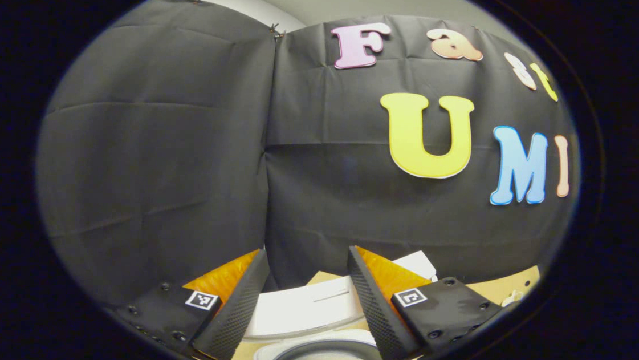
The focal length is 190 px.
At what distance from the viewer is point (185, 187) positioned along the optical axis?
21.89 inches

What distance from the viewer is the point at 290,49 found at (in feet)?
2.745

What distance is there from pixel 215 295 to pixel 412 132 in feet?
2.248

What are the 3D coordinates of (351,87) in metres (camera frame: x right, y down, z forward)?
(0.148, -0.447, 0.677)

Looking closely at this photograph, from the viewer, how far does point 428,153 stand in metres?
0.554

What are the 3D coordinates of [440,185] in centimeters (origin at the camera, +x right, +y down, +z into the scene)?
(42.8, 2.5, 54.0)

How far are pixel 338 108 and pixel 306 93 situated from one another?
20.8 cm

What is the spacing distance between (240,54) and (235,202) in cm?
87.6

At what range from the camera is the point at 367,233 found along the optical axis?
67.3 centimetres

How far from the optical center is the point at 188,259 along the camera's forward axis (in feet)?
1.809

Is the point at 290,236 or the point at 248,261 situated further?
the point at 290,236

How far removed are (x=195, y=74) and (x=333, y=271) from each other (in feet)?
3.841

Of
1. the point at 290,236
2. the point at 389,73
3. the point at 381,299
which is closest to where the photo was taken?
the point at 381,299

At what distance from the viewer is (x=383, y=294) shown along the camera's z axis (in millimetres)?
79

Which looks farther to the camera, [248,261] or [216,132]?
[216,132]

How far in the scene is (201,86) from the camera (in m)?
0.546

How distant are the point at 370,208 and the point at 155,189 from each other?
0.798 meters

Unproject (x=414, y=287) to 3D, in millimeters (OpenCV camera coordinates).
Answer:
(57, 71, 78)

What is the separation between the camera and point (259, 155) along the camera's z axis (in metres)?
0.878

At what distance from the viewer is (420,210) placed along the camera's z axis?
57.9cm

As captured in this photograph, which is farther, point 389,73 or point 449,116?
point 389,73

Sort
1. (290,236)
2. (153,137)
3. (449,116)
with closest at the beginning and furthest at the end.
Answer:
1. (153,137)
2. (449,116)
3. (290,236)

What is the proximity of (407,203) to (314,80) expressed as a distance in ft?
2.442
